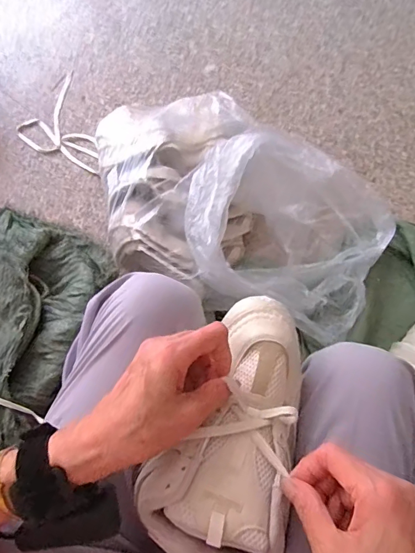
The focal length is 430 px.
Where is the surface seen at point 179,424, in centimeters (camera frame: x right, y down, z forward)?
(-2.1, 11.0, 31.6)

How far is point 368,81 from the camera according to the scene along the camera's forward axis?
1146 mm

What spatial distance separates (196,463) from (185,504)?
0.029m

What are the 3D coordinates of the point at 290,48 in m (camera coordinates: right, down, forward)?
(0.226, -0.625, 1.172)

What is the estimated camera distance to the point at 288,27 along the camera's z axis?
121.4cm

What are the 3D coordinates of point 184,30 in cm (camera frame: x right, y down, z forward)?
(-6.6, -69.2, 119.8)

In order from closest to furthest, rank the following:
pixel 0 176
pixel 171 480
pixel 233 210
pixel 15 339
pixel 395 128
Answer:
pixel 171 480
pixel 15 339
pixel 233 210
pixel 0 176
pixel 395 128

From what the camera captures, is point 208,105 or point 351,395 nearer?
point 351,395

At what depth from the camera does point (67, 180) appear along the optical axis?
993mm

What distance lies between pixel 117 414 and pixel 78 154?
33.89 inches

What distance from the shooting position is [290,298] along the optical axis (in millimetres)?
748

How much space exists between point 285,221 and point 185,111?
31.5cm

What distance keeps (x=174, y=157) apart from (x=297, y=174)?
0.253 metres

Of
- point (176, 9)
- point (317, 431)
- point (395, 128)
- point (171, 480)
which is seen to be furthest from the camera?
point (176, 9)

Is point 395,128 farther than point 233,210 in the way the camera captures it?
Yes

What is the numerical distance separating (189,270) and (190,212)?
97 mm

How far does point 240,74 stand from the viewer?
3.716 feet

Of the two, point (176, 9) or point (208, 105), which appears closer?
point (208, 105)

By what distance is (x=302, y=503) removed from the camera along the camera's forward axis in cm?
31.1

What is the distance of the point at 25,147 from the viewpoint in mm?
1020

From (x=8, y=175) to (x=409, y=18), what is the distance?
3.906 ft

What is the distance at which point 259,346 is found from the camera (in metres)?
0.387

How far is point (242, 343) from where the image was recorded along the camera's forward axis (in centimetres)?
39.8
